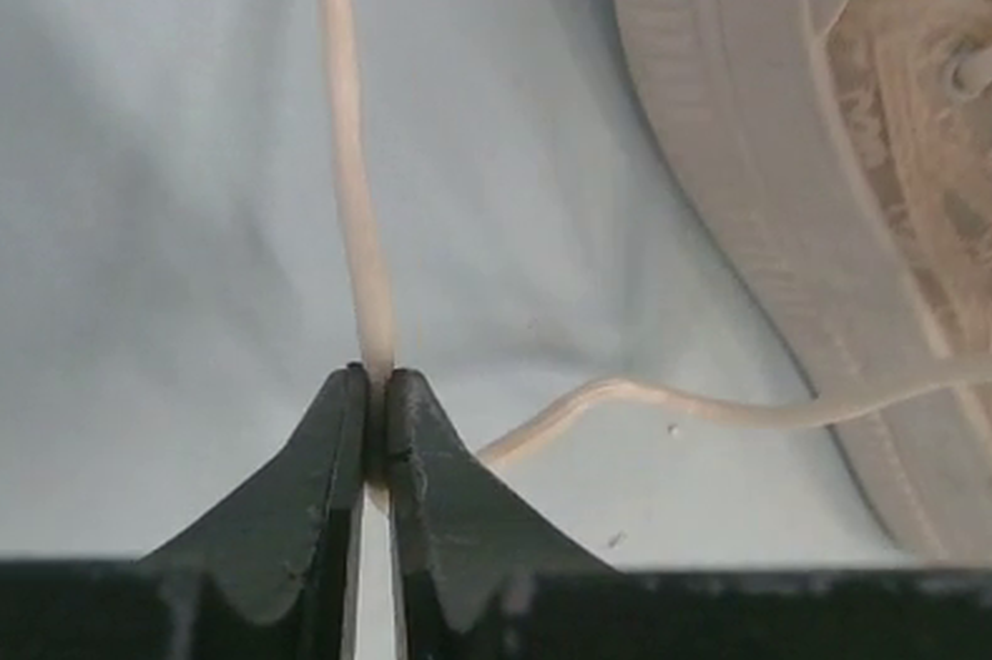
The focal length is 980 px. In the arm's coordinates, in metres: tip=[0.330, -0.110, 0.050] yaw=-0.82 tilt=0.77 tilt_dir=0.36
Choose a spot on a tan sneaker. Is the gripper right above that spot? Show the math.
Tan sneaker: pixel (905, 36)
Spot straight below the gripper: (299, 332)
Error right in the picture ≈ 0.094 m
Error up in the picture ≈ 0.053 m
Picture right, in the arm's axes = (cos(yaw), sin(yaw)) = (cos(-0.82), sin(-0.82)) = (0.682, -0.731)
Picture up, in the arm's axes = (-sin(yaw), cos(yaw)) = (0.731, 0.682)
Move = error right × picture right + error up × picture up = 0.094 × (0.682, -0.731) + 0.053 × (0.731, 0.682) = (0.103, -0.033) m
New position = tip + move = (0.330, -0.110) + (0.103, -0.033) = (0.433, -0.143) m
Distance to move = √(0.103² + (-0.033)²) = 0.108 m
Lined up (within 0.02 m)? 0.108 ≥ 0.02, so no
